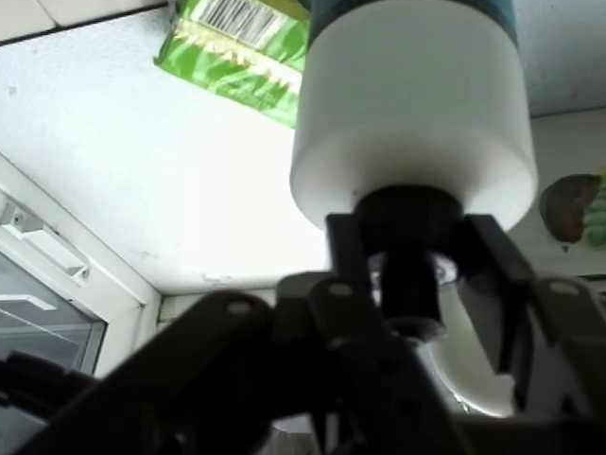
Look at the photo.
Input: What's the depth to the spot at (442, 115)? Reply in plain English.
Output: That's 16.1cm.
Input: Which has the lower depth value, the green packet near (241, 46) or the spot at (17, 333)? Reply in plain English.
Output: That would be the green packet near (241, 46).
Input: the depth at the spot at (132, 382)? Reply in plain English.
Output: The spot at (132, 382) sits about 10.1cm away.
